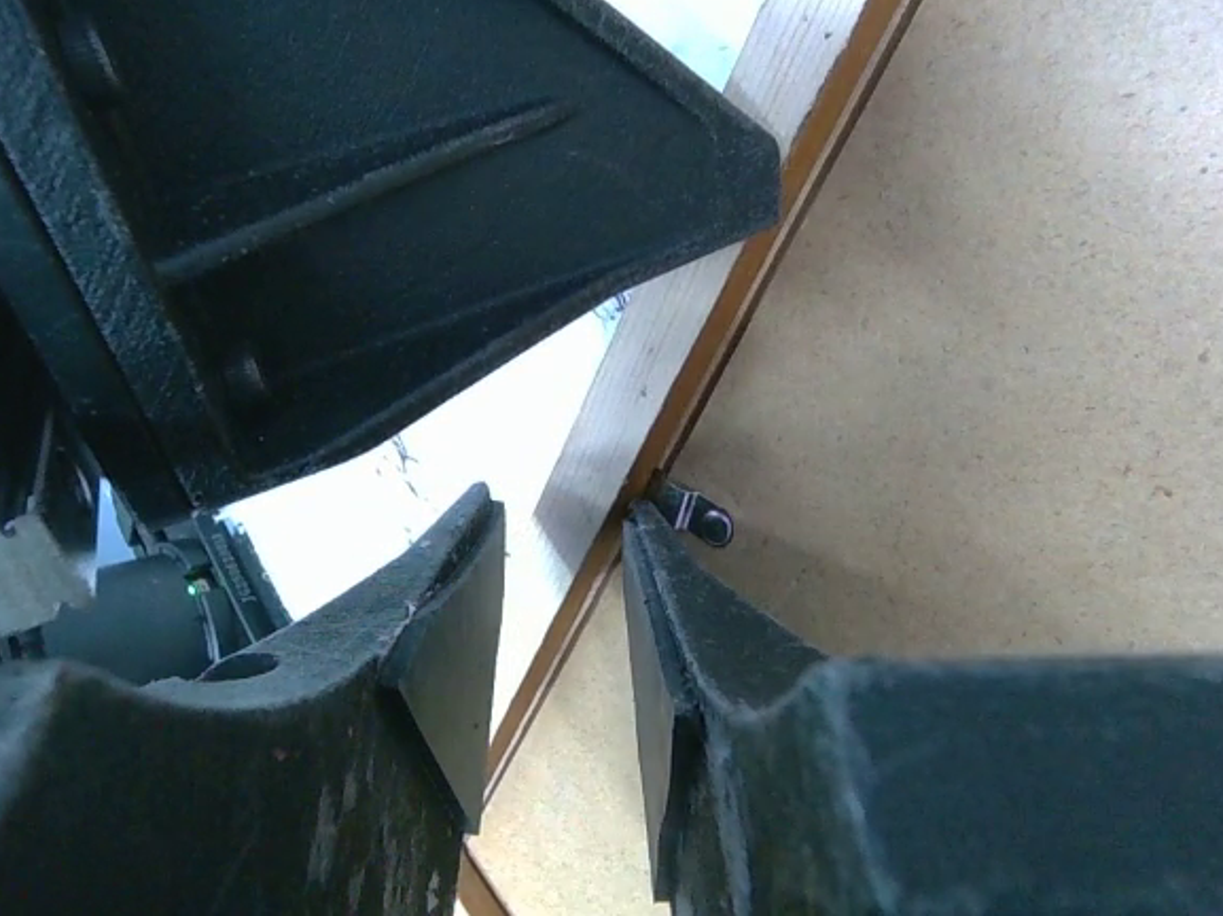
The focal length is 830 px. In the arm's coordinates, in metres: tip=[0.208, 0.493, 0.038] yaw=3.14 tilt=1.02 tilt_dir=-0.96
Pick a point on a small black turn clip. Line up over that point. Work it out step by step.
Small black turn clip: at (698, 518)
Spot straight below the gripper: (583, 516)
Error right in the image: about 0.022 m
Error up in the image: about 0.002 m
Image right, in the arm's axes = (cos(yaw), sin(yaw)) = (cos(3.14), sin(3.14)) = (-1.000, 0.002)
Image up, in the arm's axes = (-sin(yaw), cos(yaw)) = (-0.002, -1.000)
Move = error right * image right + error up * image up = 0.022 * (-1.000, 0.002) + 0.002 * (-0.002, -1.000) = (-0.022, -0.002) m
Target = tip + move = (0.208, 0.493) + (-0.022, -0.002) = (0.186, 0.491) m
Distance to move = sqrt((-0.022)^2 + (-0.002)^2) = 0.022 m
Lined up before moving (within 0.02 m)? 0.022 >= 0.02, so no
